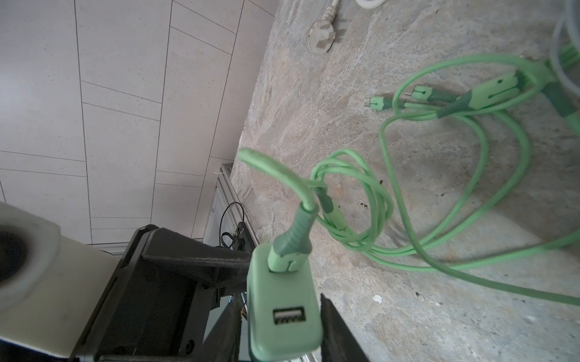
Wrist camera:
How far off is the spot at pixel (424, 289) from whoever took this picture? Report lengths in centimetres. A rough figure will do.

16 cm

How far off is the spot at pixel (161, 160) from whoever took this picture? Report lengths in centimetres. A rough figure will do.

52 cm

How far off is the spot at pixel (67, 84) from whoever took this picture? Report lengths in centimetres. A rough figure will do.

38 cm

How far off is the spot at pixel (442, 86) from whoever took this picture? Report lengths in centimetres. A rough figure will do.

16 cm

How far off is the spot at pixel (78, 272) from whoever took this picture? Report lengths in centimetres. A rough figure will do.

11 cm

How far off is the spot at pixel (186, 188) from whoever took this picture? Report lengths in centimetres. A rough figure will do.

59 cm

